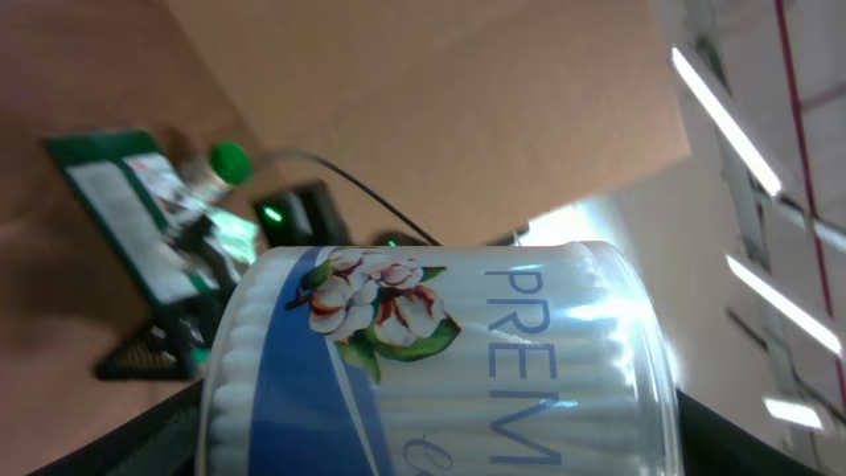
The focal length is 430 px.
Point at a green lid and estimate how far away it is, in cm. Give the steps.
Pixel: (230, 164)
Edge pixels: (215, 145), (245, 180)
Span in the image = √((245 − 215)² + (180 − 145)²) = 46 px
Real span ≈ 6.2 cm
Distance = focal length × real span / span in the image = 430 × 6.2 / 46 = 58.0 cm
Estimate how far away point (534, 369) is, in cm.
6.6
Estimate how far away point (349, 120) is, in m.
0.859
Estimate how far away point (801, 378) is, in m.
3.408
